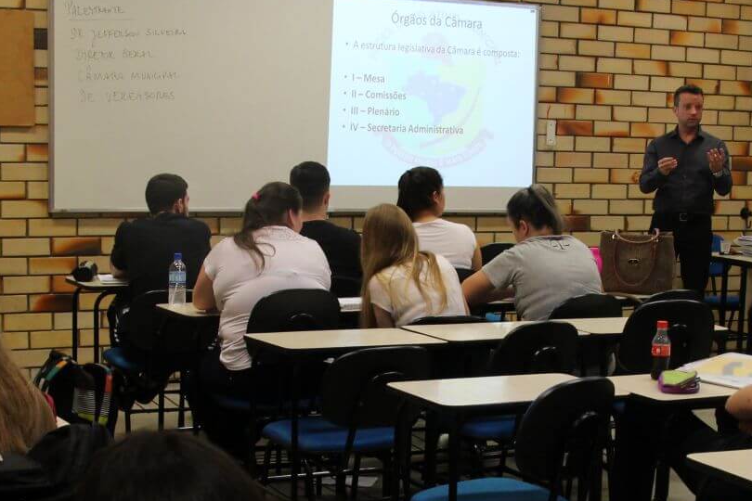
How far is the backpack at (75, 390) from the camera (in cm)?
346.9
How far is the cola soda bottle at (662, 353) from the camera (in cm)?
406.6
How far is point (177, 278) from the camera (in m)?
5.875
